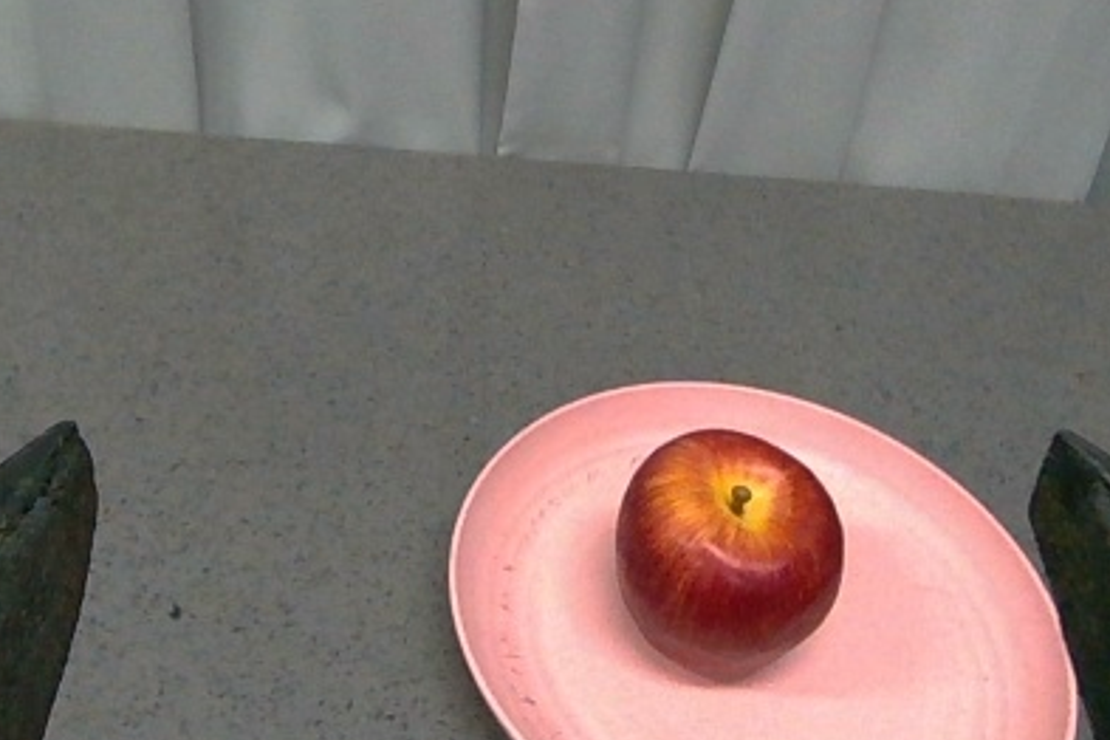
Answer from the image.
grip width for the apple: 8.2 cm.
